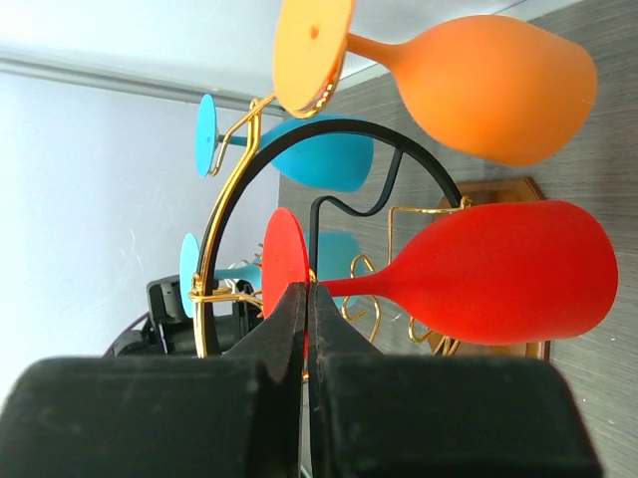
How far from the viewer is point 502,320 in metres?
0.148

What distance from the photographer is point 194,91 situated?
791mm

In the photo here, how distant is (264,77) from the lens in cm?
69.3

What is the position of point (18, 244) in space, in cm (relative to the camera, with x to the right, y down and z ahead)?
(-54.6, 0.2, 71.7)

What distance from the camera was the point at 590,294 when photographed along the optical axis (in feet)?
0.487

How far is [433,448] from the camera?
3.0cm

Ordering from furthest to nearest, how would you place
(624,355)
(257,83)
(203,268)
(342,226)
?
(257,83) → (342,226) → (624,355) → (203,268)

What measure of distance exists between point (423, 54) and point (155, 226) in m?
0.746

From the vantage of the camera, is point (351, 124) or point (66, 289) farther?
point (66, 289)

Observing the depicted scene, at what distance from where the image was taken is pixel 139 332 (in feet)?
1.876

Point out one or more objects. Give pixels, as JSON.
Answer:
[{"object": "red wine glass", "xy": [498, 269]}, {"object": "orange glass", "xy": [488, 90]}]

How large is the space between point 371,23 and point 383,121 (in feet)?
0.431

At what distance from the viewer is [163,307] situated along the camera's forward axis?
0.563 m

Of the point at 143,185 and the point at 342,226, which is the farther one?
the point at 143,185

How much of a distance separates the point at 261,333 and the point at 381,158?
1.602 feet

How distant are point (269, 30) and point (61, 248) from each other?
0.576 m

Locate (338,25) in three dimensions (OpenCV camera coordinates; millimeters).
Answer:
(9, -84, 149)

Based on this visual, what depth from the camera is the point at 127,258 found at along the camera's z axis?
0.809 metres
